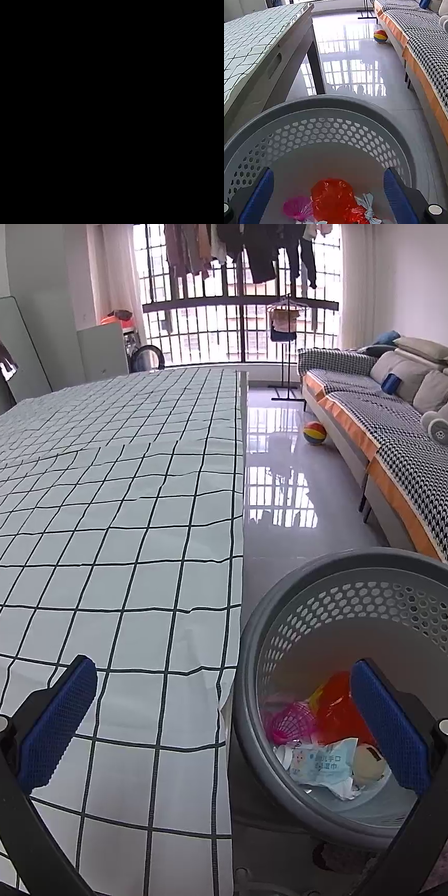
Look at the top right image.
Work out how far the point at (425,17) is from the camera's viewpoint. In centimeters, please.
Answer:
around 147.8 cm
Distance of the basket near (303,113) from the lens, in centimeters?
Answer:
around 29.2 cm
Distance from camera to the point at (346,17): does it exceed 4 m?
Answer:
no
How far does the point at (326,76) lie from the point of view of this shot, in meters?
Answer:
around 1.691 m
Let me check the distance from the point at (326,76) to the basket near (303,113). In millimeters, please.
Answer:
around 1437 mm
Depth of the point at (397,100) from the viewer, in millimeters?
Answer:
around 1341 mm
